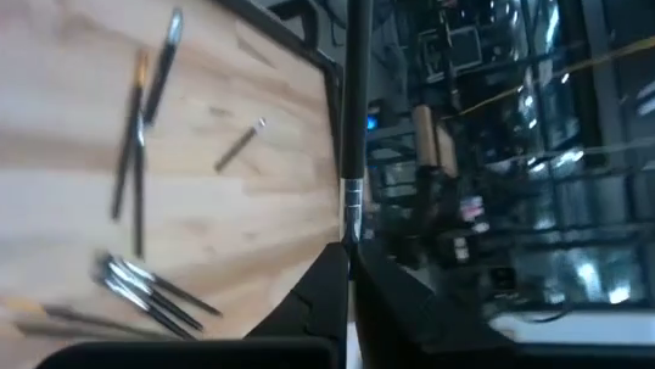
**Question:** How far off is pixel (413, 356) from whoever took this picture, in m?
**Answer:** Close to 0.060 m.

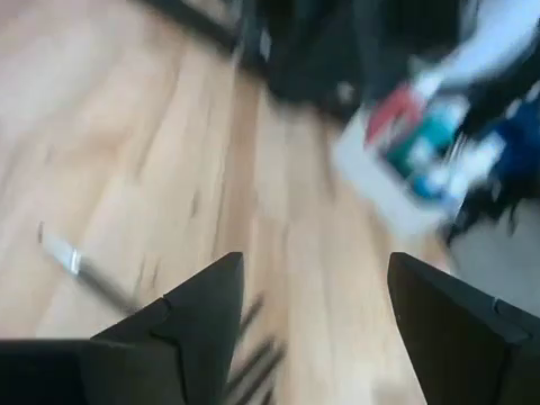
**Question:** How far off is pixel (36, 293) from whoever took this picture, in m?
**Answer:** Close to 0.220 m.

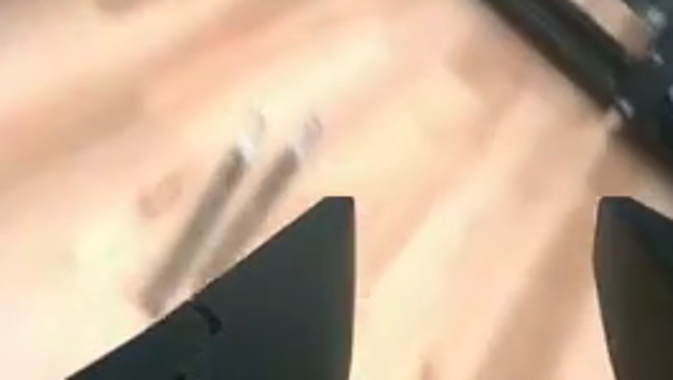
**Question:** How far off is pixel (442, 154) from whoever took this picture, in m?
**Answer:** Close to 0.528 m.

